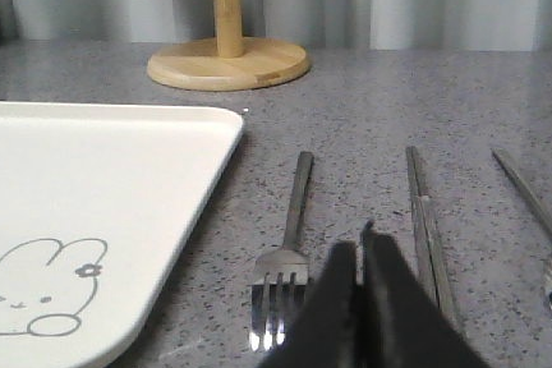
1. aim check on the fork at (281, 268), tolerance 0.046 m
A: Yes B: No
B
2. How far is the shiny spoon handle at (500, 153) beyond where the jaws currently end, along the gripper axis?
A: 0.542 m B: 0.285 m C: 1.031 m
B
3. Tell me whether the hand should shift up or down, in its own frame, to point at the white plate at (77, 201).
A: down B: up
A
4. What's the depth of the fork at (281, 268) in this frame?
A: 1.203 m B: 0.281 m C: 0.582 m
B
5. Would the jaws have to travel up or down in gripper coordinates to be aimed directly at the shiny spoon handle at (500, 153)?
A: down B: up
A
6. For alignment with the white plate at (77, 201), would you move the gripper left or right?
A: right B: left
B
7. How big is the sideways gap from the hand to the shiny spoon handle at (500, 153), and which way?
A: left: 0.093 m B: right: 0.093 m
B
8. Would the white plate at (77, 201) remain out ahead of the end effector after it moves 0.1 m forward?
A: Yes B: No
A
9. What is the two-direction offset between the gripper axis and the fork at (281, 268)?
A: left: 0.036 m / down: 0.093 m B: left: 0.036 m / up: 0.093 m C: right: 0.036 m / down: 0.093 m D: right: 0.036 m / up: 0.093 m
A
